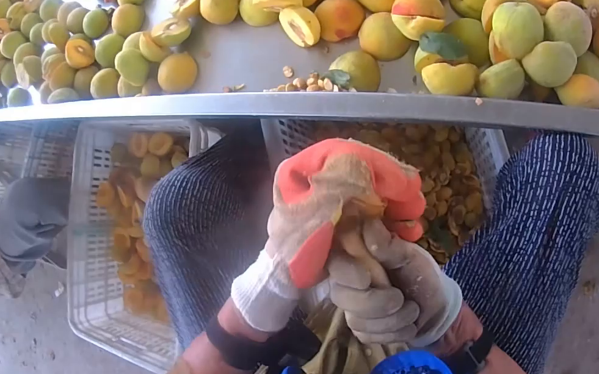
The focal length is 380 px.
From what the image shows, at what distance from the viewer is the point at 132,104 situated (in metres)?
0.494

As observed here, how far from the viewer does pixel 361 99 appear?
1.175 ft

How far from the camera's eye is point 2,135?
3.294 feet

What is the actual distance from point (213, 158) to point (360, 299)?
0.974ft

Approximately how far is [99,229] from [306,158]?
74.3 centimetres

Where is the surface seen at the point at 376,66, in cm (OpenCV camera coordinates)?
(8.9, -13.5, 40.2)

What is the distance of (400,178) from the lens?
0.254m

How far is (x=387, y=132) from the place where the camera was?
0.745 m

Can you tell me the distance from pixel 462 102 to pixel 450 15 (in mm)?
136

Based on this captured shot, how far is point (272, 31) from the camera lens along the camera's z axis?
0.452m

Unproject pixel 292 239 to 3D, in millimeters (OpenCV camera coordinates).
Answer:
(-5, 39, 273)

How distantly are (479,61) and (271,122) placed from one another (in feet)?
1.128

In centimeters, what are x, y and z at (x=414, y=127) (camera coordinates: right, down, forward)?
(23.8, -12.1, 74.2)

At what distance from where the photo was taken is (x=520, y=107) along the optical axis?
0.305 m

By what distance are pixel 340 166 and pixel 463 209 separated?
54.6 cm

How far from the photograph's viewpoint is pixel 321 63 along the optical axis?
435mm

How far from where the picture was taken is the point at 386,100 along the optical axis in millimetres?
352

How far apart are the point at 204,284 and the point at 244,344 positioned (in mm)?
130
